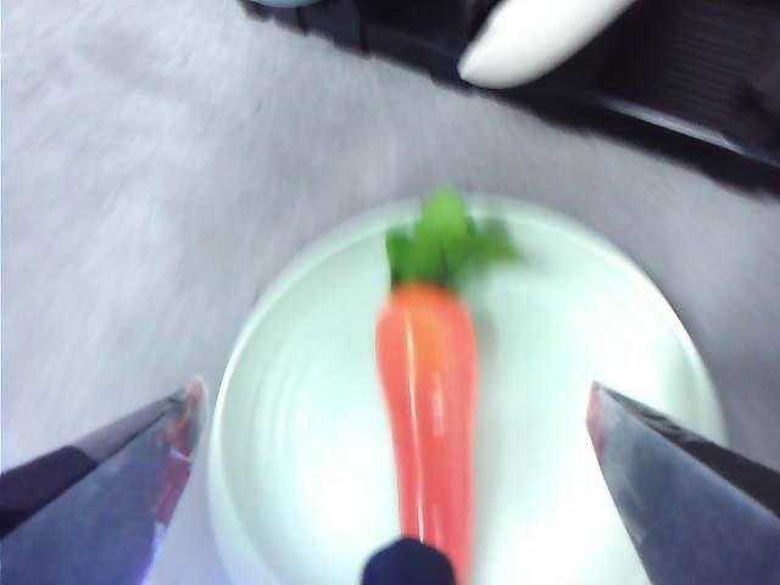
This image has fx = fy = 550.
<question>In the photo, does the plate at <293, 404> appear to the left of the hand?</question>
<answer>yes</answer>
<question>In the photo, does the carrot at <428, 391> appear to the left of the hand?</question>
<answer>no</answer>
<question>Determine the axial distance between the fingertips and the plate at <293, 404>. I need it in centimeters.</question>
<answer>The gripper's remaining advance to be level with the plate at <293, 404> is 10.9 cm.</answer>
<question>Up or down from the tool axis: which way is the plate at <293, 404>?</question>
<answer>For pointing at the plate at <293, 404>, the required vertical shift in the gripper frame is down.</answer>
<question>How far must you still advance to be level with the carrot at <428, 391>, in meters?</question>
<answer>The axial distance from the jaws to the carrot at <428, 391> is 0.070 m.</answer>
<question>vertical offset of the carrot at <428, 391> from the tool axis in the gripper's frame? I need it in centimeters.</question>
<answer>The TCP, moving up or down in the gripper's frame to center on the carrot at <428, 391>, needs to go 4.2 cm down.</answer>
